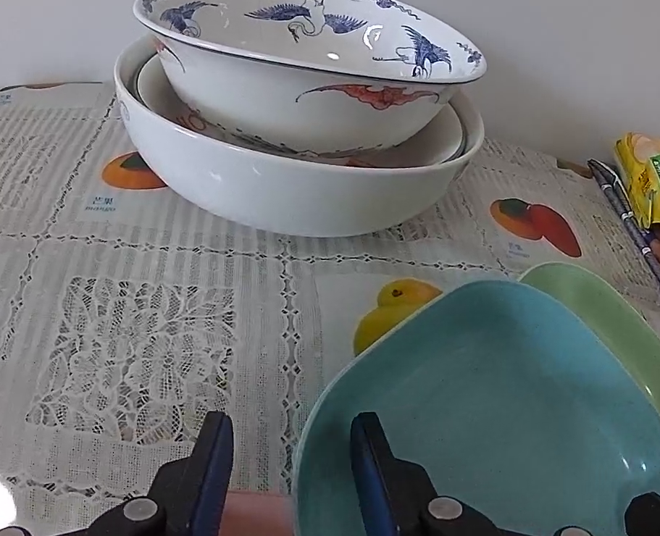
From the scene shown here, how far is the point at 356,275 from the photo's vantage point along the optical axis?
8.45 inches

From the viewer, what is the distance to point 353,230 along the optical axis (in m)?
0.203

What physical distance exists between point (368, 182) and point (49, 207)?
0.543 ft

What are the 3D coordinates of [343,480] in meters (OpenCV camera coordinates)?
(0.004, 0.051, 0.100)

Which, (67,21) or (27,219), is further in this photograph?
(67,21)

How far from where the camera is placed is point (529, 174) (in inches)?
13.85

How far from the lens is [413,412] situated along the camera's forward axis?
0.129 meters

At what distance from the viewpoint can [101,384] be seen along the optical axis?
15.0cm

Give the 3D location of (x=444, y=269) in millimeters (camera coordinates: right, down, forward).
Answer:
(61, 0, 234)

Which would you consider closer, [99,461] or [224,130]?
[99,461]

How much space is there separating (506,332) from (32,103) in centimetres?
33.9

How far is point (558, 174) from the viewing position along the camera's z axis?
0.373 metres

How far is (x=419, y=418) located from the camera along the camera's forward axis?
0.129 metres

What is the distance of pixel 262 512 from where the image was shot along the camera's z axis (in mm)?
119

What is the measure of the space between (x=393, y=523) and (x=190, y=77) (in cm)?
17.4

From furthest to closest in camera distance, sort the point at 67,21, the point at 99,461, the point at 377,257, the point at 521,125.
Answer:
the point at 521,125 > the point at 67,21 > the point at 377,257 > the point at 99,461

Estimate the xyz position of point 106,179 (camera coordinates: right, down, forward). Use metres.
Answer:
(-0.123, -0.052, 0.225)

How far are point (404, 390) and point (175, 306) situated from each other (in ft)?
0.344

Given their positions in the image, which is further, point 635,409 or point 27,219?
point 27,219

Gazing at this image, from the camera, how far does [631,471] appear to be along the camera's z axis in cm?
13.2

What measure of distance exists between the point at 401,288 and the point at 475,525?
148mm

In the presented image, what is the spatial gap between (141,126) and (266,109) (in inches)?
2.04

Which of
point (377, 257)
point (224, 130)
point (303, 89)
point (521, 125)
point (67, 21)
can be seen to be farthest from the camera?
point (521, 125)
